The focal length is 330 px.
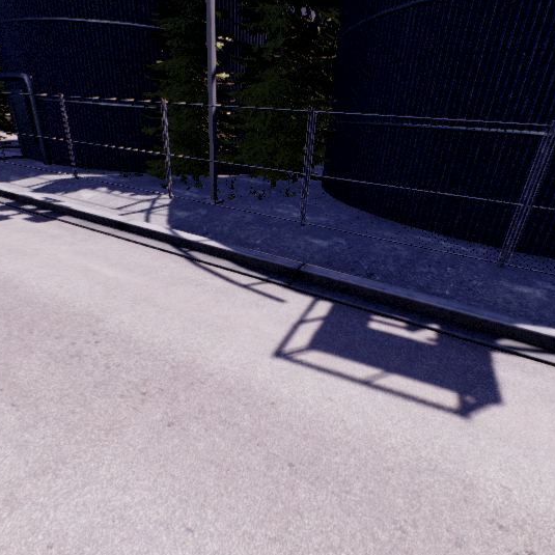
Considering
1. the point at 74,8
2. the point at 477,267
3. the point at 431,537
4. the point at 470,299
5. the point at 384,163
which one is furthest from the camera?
the point at 74,8

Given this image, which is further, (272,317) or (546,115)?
(546,115)

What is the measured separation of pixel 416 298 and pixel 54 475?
17.5 feet

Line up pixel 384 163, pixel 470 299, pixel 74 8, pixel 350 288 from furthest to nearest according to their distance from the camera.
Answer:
pixel 74 8, pixel 384 163, pixel 470 299, pixel 350 288

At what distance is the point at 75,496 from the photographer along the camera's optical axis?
2716mm

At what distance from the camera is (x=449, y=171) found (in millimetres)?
9516

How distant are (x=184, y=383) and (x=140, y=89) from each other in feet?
52.1

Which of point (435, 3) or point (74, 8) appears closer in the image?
point (435, 3)

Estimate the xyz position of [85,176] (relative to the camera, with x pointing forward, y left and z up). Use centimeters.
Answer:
(1485, 843, 442)

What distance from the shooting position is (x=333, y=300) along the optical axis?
19.7 feet

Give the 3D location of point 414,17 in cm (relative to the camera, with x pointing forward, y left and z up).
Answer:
(940, -389, 737)

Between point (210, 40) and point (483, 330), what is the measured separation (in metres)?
10.6

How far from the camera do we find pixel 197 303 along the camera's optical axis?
5.65 m

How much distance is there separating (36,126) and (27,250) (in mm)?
12908

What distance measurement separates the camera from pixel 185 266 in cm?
703

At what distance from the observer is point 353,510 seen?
2718 mm

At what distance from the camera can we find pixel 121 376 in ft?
13.1

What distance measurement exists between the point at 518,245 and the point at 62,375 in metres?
10.6

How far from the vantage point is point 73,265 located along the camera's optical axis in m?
6.74

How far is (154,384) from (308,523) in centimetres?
223

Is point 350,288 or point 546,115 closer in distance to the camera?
point 350,288

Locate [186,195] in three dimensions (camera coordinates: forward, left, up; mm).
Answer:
(12754, 3462, 3109)

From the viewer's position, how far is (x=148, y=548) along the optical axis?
95.0 inches
